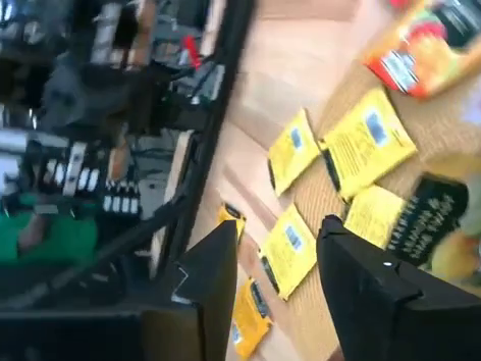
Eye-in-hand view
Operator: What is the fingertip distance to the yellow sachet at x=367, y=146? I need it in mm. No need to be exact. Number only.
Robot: 166
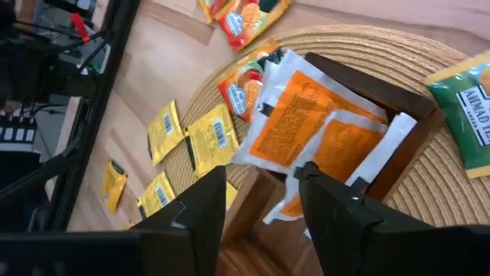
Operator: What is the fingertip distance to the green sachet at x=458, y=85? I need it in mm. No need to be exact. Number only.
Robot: 130
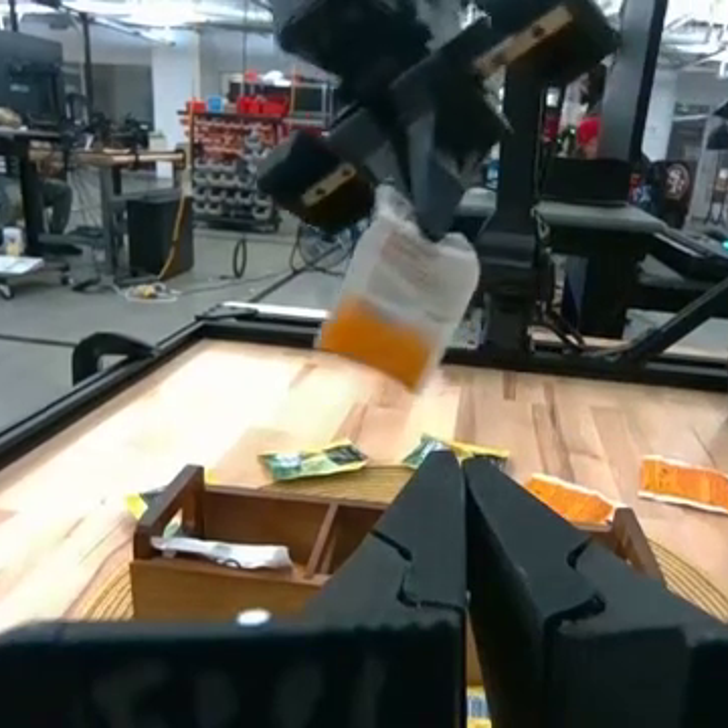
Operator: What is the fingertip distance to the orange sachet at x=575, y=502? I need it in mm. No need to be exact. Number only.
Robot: 446
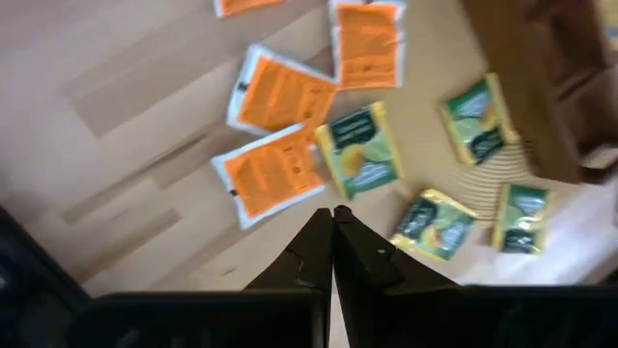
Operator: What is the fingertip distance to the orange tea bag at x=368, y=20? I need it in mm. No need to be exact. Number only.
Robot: 214
